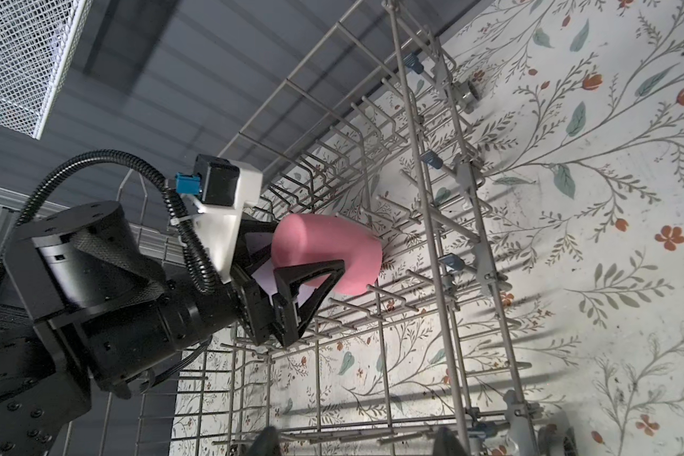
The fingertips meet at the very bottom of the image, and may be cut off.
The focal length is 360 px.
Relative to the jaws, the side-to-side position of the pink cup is 0.023 meters left.
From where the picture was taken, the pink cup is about 0.350 meters away.
